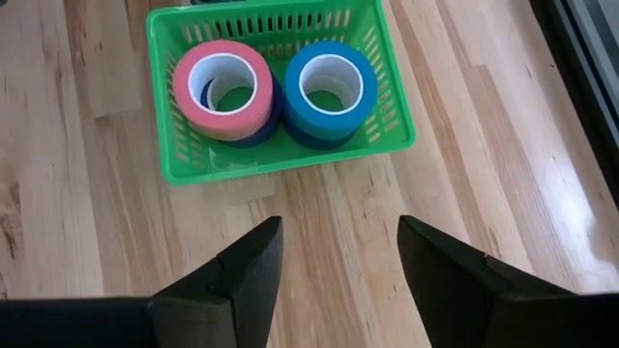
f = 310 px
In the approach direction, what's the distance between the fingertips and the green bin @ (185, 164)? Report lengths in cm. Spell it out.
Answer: nine centimetres
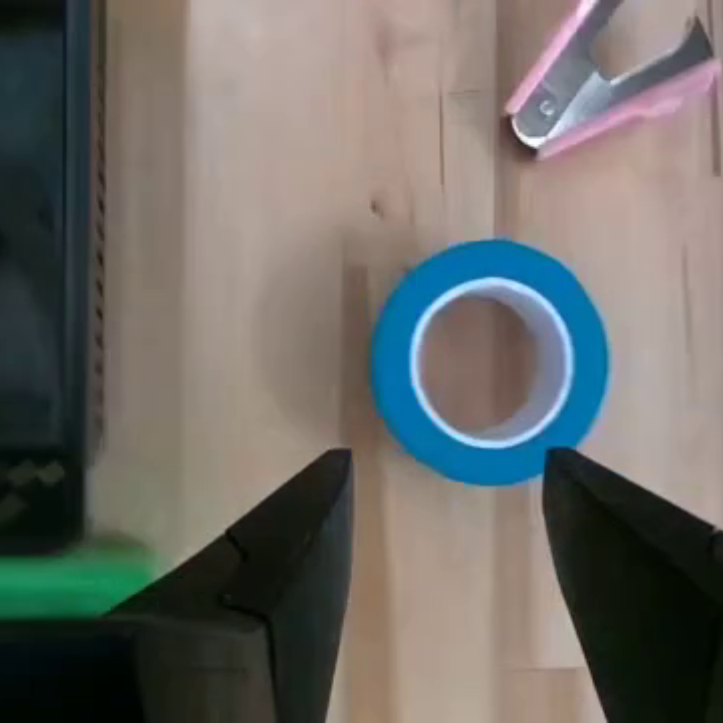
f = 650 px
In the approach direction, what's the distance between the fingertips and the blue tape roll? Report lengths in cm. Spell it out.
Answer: eight centimetres
